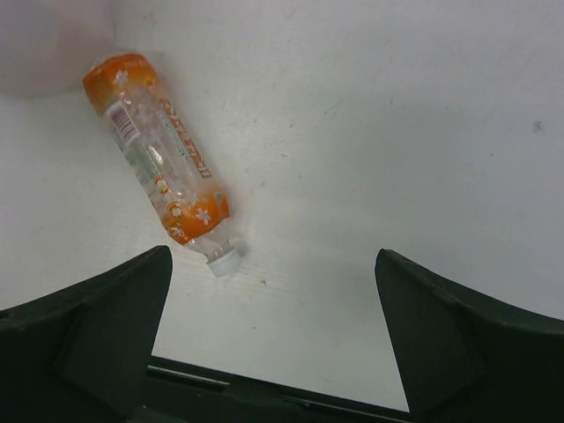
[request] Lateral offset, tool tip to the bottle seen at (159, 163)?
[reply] Probably 0.101 m to the left.
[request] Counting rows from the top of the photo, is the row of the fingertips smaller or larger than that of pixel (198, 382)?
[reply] The row number is smaller for the fingertips.
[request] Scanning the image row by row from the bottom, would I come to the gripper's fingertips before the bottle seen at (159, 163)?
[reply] Yes.
